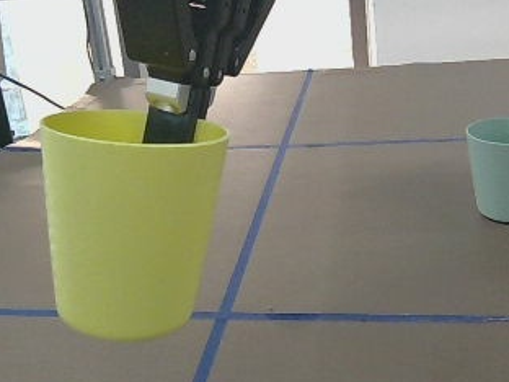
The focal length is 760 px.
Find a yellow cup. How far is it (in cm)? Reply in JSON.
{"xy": [129, 206], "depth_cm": 31.1}
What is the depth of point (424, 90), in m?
1.16
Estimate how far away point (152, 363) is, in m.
0.56
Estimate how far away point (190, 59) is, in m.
0.33
